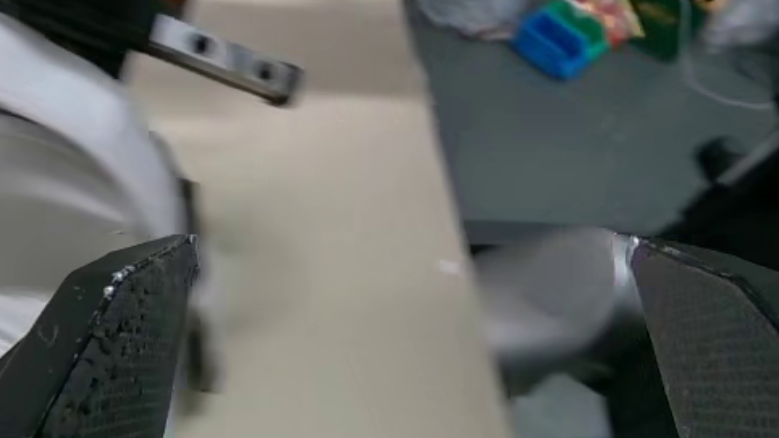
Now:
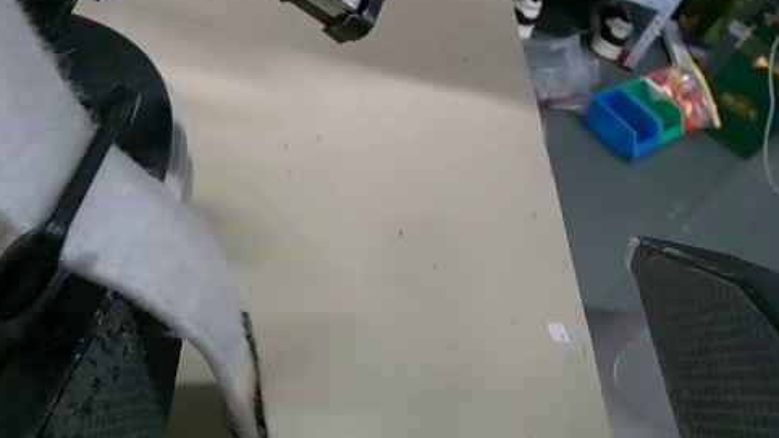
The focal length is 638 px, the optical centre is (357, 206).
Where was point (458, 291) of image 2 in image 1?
[371, 250]
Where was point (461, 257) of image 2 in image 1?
[372, 225]
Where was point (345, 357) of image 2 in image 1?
[299, 307]
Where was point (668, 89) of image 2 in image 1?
[589, 6]
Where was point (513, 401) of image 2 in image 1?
[414, 317]
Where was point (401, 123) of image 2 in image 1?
[319, 131]
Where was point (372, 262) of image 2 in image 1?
[310, 240]
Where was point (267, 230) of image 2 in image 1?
[234, 229]
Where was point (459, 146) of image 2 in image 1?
[364, 141]
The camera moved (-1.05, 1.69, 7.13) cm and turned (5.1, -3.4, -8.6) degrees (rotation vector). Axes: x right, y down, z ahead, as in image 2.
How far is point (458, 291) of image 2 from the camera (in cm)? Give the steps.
In image 1: (371, 250)
Lens distortion: small
Without the rotation = (371, 250) rotated by (-5.1, 3.4, 8.6) degrees = (398, 312)
Disparity in x = 398 - 458 = -60 px
Pixels from centre = 398 - 357 = 41 px
Depth = (focal length * move right - pixels from centre * move ahead) / disparity = (638 * (-1.05) - 41 * 7.13) / (-60) = (-669.9 - 292.33) / (-60) = -962.23 / (-60) = 16.0 cm
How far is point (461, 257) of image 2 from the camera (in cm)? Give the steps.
In image 1: (372, 225)
Lens distortion: small
Without the rotation = (372, 225) rotated by (-5.1, 3.4, 8.6) degrees = (403, 287)
Disparity in x = 403 - 461 = -58 px
Pixels from centre = 403 - 357 = 46 px
Depth = (focal length * move right - pixels from centre * move ahead) / disparity = (638 * (-1.05) - 46 * 7.13) / (-58) = (-669.9 - 327.98) / (-58) = -997.88 / (-58) = 17.2 cm
